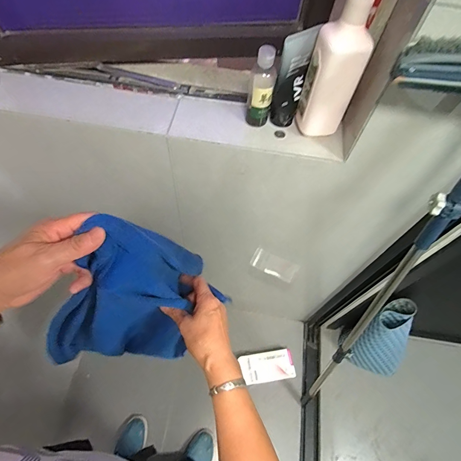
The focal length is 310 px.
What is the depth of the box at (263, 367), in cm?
117.6
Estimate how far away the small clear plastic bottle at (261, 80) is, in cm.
48.5
